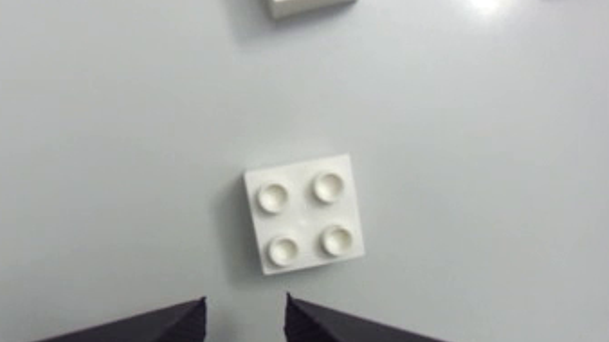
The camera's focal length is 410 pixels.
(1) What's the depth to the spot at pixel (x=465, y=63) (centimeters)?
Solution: 13.8
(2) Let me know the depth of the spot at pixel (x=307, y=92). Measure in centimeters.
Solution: 13.4
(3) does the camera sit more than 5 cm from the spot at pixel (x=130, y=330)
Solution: yes
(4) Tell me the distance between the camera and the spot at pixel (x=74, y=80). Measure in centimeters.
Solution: 12.7
